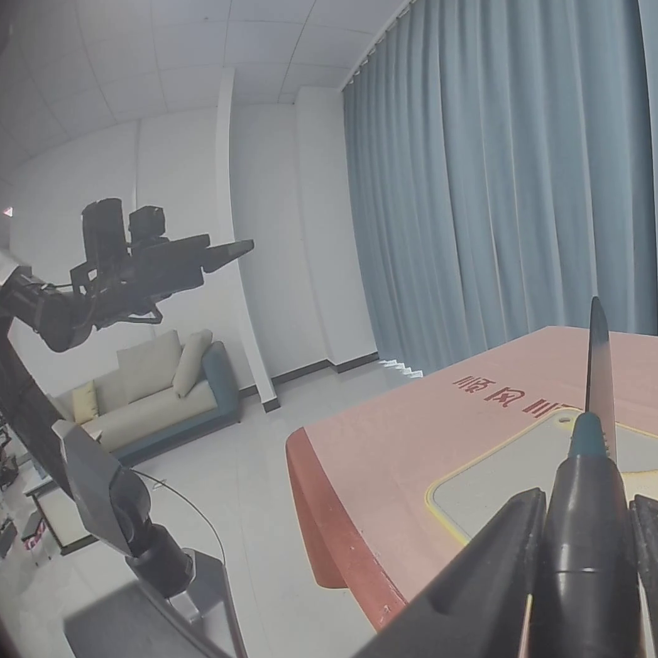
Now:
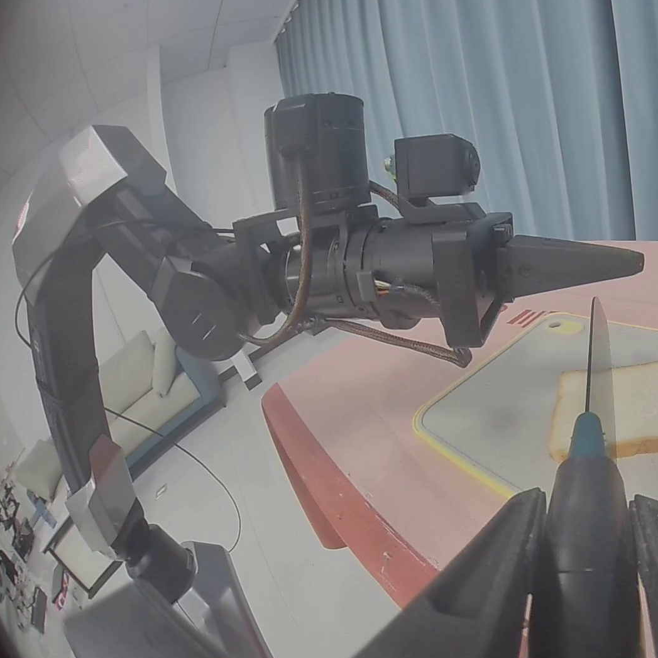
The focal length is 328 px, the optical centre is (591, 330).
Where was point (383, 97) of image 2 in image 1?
[436, 166]
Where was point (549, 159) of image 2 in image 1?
[582, 243]
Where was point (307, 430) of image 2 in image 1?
[327, 481]
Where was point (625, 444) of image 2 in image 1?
hidden
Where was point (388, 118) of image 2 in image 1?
[439, 184]
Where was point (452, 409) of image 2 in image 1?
[461, 489]
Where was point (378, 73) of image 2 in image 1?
[433, 141]
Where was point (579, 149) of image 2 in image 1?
[611, 237]
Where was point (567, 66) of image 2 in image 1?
[606, 158]
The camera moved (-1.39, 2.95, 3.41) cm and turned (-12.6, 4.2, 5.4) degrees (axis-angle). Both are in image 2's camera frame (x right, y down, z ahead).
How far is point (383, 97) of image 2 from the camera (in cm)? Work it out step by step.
Same point in image 1: (436, 166)
Lens distortion: too large to triangulate
Depth ≈ 132.5 cm
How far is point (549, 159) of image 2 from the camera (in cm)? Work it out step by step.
Same point in image 1: (582, 243)
Lens distortion: too large to triangulate
Depth ≈ 112.9 cm
